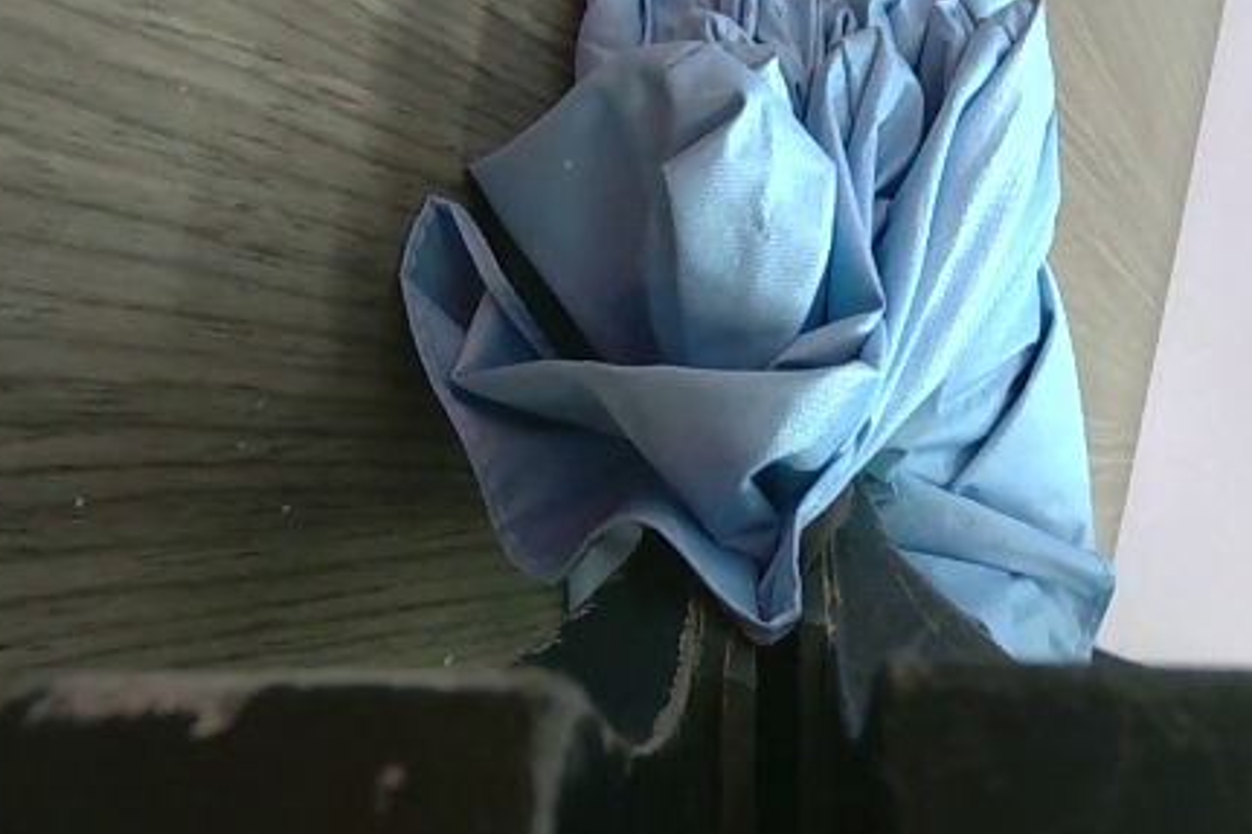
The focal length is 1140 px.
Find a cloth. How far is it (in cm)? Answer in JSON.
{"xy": [782, 204], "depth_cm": 10.8}
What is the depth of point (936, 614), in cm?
9.2
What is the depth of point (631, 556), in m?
0.105
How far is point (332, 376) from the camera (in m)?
0.119
